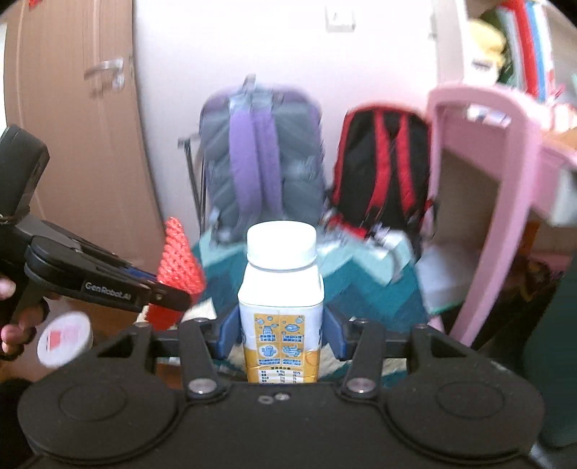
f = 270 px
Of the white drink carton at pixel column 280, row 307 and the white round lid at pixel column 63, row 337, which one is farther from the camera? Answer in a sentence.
Given the white round lid at pixel column 63, row 337 and the white drink carton at pixel column 280, row 307, the farther one from the lens is the white round lid.

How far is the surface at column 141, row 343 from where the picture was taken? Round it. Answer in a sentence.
The estimated depth of the surface at column 141, row 343 from the camera is 7 cm.

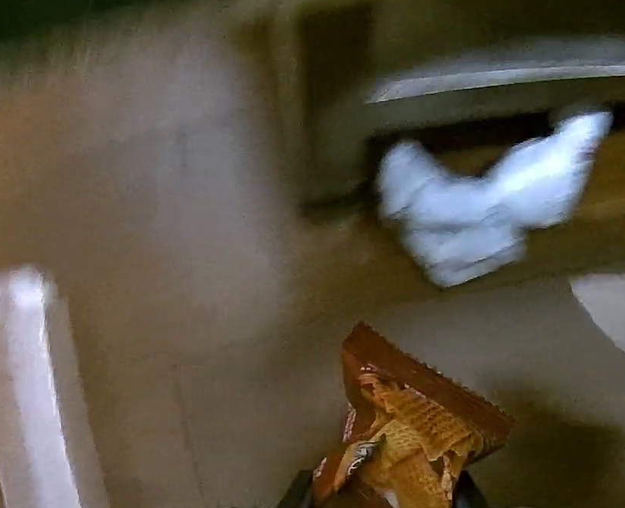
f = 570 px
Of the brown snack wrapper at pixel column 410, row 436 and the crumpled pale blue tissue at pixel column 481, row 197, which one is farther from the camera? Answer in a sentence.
Given the crumpled pale blue tissue at pixel column 481, row 197 and the brown snack wrapper at pixel column 410, row 436, the farther one from the lens is the crumpled pale blue tissue.

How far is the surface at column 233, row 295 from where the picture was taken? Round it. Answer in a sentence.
The estimated depth of the surface at column 233, row 295 from the camera is 31 cm.

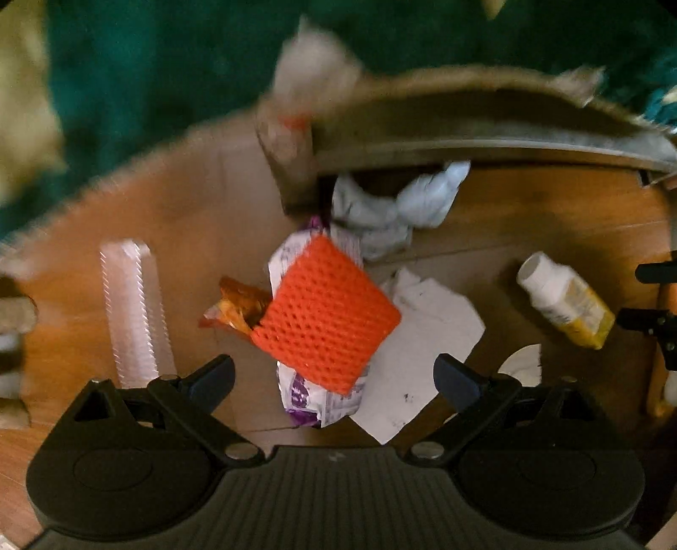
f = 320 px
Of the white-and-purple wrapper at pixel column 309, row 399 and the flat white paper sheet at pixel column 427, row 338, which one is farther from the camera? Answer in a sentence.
Given the flat white paper sheet at pixel column 427, row 338 and the white-and-purple wrapper at pixel column 309, row 399, the farther one from the lens is the flat white paper sheet.

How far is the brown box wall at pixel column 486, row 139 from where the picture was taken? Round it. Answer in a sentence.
The estimated depth of the brown box wall at pixel column 486, row 139 from the camera is 20 cm.

